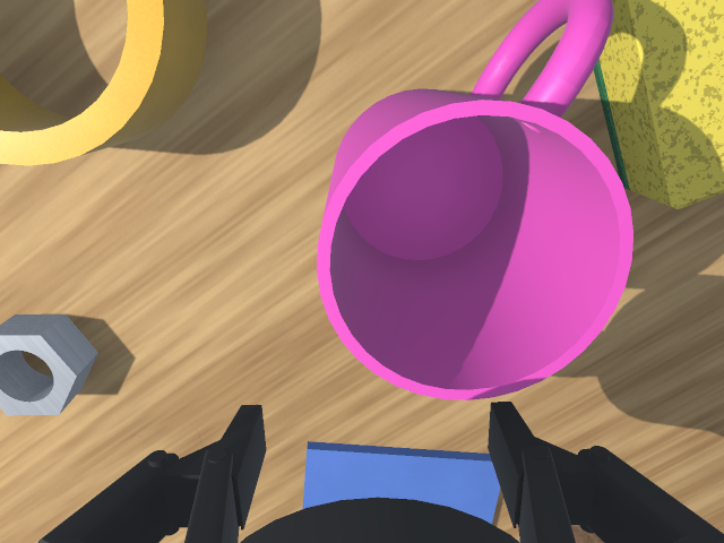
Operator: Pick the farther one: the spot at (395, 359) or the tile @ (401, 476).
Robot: The tile @ (401, 476)
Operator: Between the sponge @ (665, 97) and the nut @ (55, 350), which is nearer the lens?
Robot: The sponge
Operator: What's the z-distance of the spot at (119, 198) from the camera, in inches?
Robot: 8.5 in
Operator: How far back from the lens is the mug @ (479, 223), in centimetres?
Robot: 21.8 cm
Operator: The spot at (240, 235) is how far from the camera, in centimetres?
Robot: 22.2 cm
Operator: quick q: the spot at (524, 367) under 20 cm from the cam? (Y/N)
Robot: Y
